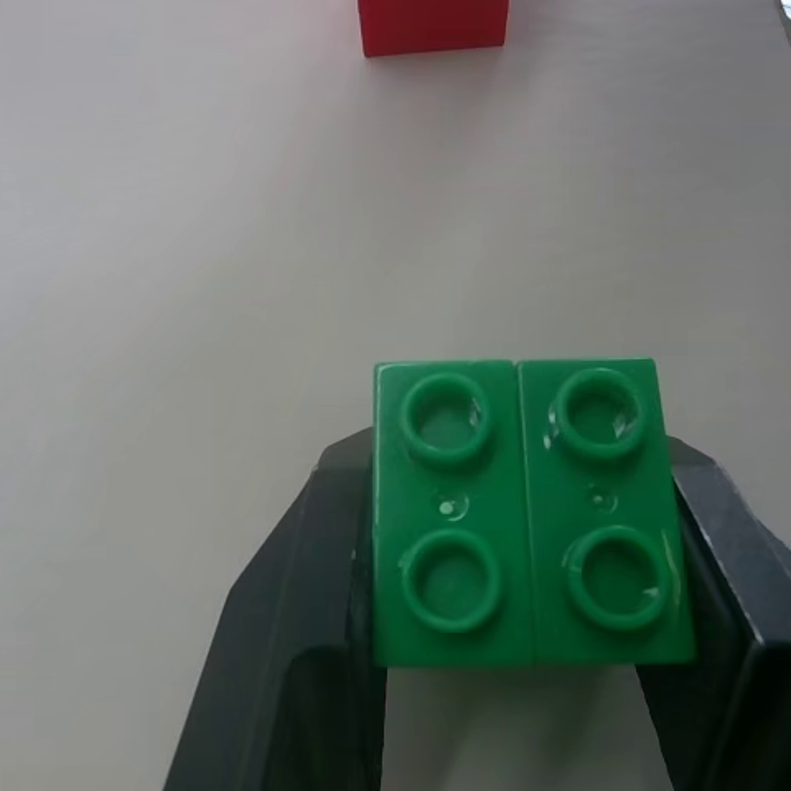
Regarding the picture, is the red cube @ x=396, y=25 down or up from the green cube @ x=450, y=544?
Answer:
up
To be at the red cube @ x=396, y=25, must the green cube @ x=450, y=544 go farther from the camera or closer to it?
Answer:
farther
